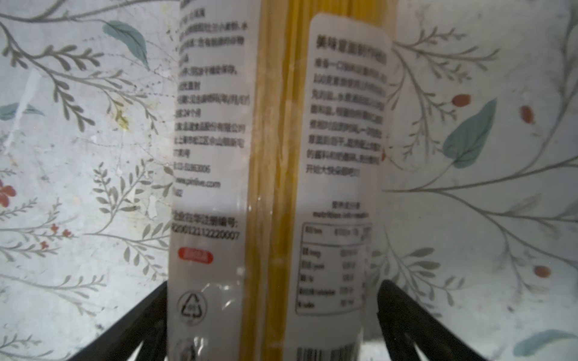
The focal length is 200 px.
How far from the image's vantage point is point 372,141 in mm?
76

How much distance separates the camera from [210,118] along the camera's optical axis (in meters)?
0.070

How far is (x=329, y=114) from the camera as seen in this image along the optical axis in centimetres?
7.0

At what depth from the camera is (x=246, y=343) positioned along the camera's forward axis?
0.068 meters

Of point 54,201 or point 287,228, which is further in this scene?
point 54,201

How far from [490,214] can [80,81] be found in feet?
0.670

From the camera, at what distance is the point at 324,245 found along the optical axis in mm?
71

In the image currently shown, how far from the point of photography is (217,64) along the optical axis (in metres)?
0.070

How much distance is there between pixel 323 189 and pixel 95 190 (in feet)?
0.359

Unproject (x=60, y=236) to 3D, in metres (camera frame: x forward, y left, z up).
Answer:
(0.101, 0.110, -0.029)

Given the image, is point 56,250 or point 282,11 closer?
point 282,11

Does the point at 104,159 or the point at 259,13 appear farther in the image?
the point at 104,159

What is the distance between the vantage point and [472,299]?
9.9 centimetres

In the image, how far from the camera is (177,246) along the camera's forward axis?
72mm

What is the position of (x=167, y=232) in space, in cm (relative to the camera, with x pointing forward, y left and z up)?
(10.0, 5.5, -2.6)

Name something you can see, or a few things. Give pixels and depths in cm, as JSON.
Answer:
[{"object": "spaghetti package", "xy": [274, 157], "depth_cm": 6.9}]

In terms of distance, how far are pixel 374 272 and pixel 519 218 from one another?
72 mm

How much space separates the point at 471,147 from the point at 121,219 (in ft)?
0.562
